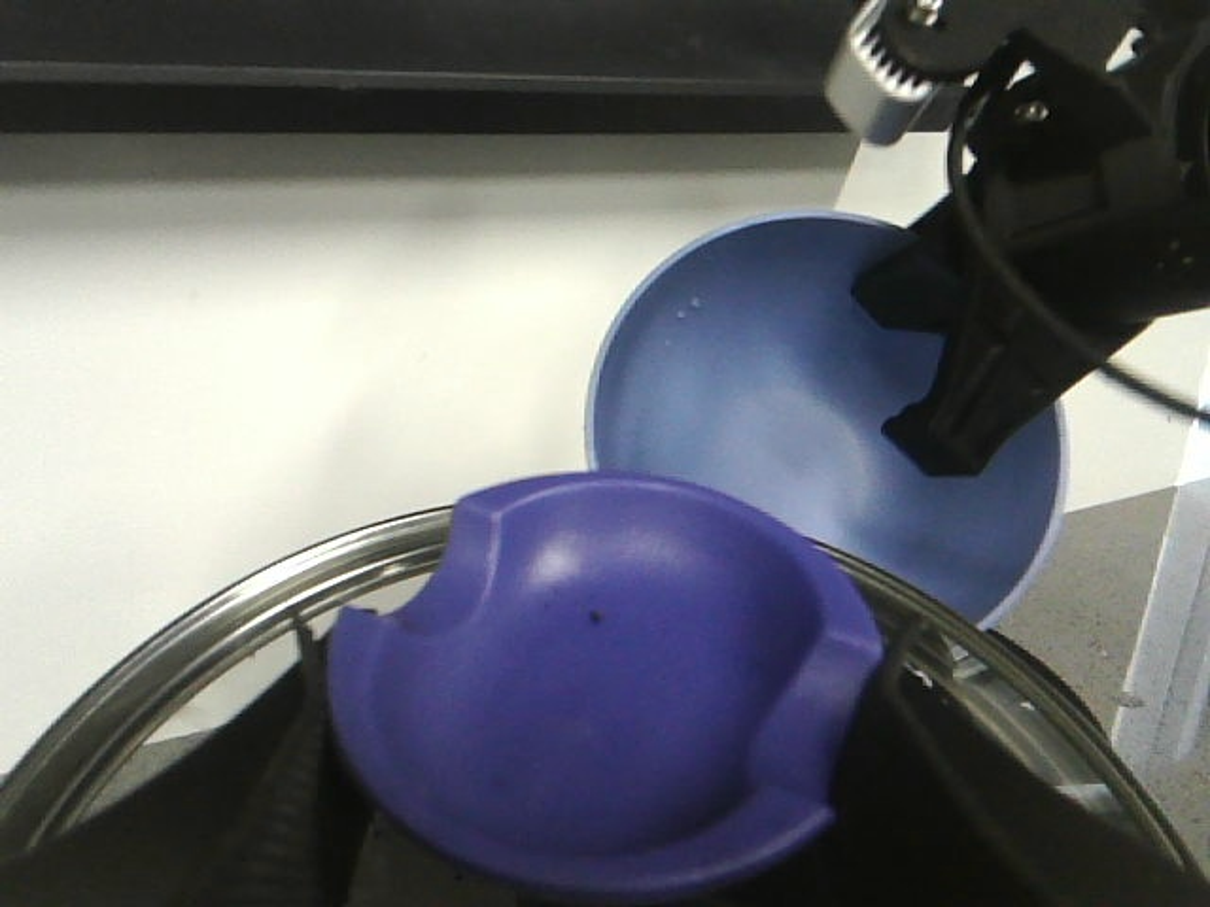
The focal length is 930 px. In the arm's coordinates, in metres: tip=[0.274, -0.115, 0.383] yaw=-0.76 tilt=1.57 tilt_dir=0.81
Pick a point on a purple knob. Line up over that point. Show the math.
Purple knob: pixel (587, 728)
Going straight down, the gripper lands at: (602, 680)
Gap right in the picture ≈ -0.002 m
Gap up in the picture ≈ -0.013 m
Picture right, in the arm's axes = (cos(yaw), sin(yaw)) = (cos(-0.76), sin(-0.76)) = (0.725, -0.689)
Picture up, in the arm's axes = (-sin(yaw), cos(yaw)) = (0.689, 0.725)
Move = gap right * picture right + gap up * picture up = -0.002 * (0.725, -0.689) + (-0.013) * (0.689, 0.725) = (-0.010, -0.008) m
Goal = tip + move = (0.274, -0.115) + (-0.010, -0.008) = (0.264, -0.123) m
Length of the move = sqrt((-0.010)^2 + (-0.008)^2) = 0.013 m
Already lined up (within 0.02 m)? 0.013 < 0.02, so yes
